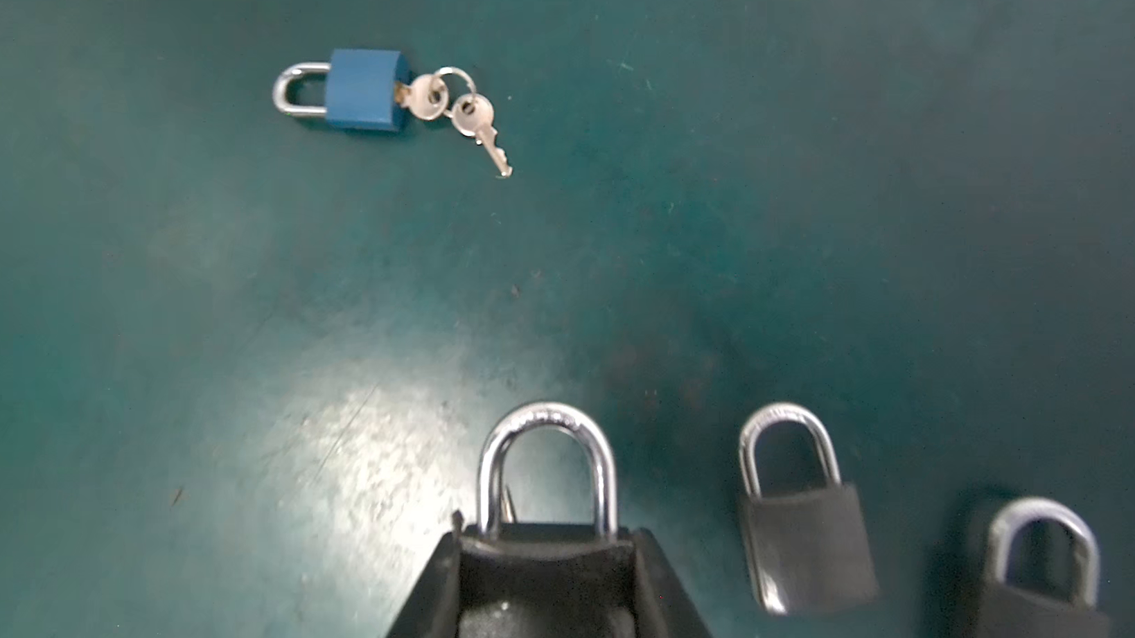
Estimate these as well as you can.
- Should a rope on the black padlock located at 807,541 be pulled leftwards to centre it in the frame?
(A) no (B) yes
- (B)
- If the small key located at 470,113 and the black padlock located at 807,541 swapped places, which one would move rightward in the picture, the black padlock located at 807,541 or the small key located at 470,113?
(A) the small key (B) the black padlock
- (A)
